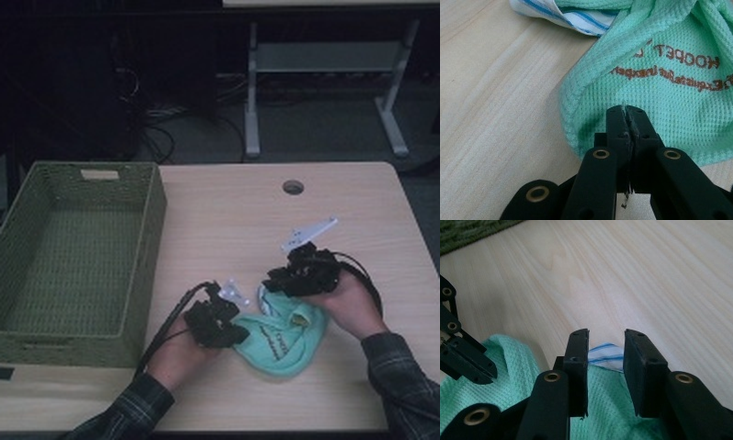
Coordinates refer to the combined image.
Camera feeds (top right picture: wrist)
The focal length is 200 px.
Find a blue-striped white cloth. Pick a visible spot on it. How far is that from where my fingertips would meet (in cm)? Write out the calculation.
Where the fingertips would meet: at (623, 123), depth ≈ 11.4 cm
Blue-striped white cloth: at (568, 14), depth ≈ 12.5 cm
Ahead = object depth − fingertip depth = 12.5 − 11.4 = 1.1 cm
Right of the fingertips ≈ -3.4 cm
Down from the fingertips ≈ -6.8 cm
Distance = √(ahead² + right² + down²) = √(1.1² + (-3.4)² + (-6.8)²) = 7.7 cm
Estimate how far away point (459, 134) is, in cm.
10.3
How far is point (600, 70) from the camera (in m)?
0.094
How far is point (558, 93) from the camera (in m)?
0.116
